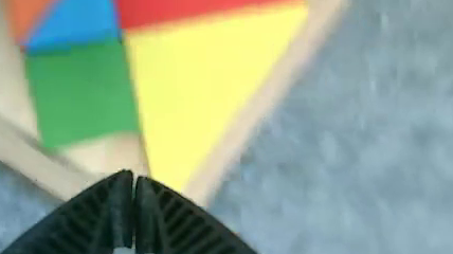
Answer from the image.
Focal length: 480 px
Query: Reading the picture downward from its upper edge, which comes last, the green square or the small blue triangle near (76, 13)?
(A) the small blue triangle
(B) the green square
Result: B
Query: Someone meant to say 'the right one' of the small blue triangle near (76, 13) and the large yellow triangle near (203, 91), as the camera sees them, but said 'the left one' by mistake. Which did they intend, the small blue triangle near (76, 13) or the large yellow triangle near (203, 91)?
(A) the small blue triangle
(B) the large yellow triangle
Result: B
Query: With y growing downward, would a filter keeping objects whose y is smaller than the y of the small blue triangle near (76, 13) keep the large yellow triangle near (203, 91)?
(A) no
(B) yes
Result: A
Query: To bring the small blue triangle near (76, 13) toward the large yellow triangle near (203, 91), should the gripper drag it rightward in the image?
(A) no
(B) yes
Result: B
